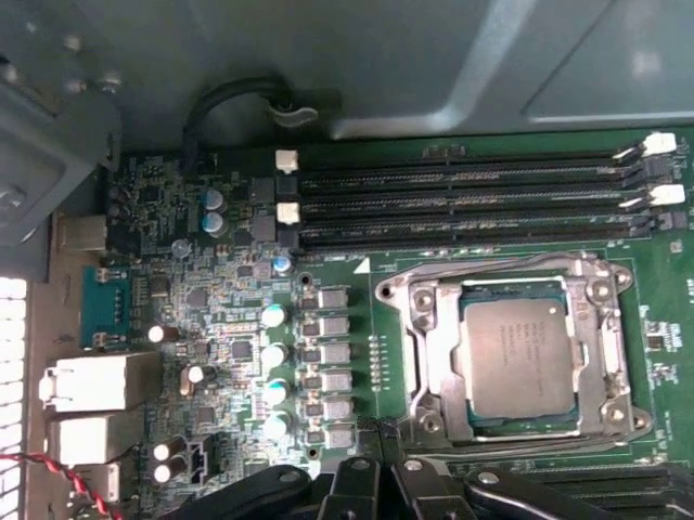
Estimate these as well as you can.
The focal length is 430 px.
Operator: Is it the case that the spot at pixel [426, 445] lies farther from the camera than the spot at pixel [71, 104]?
Robot: Yes.
Operator: If I'm looking through this camera, how far away is the cpu cover at [434, 358]? Report lengths in centimeters.
Robot: ~16.2 centimeters.
Operator: What's the length of the vector from the thin metal lever at [499, 262] to the cpu cover at [434, 358]? Report lengths in centimeters.
Robot: ~4.6 centimeters.
Operator: For this image, determine the depth of the spot at pixel [3, 236]. Report lengths in centimeters.
Robot: ~11.7 centimeters.
Operator: What's the depth to the thin metal lever at [499, 262]? Report lengths in centimeters.
Robot: ~17.1 centimeters.
Operator: Depth estimate for the spot at pixel [343, 433], please. Report lengths in centimeters.
Robot: ~15.7 centimeters.
Operator: depth from camera for the spot at pixel [605, 135]
Report lengths in centimeters.
Robot: ~17.8 centimeters.
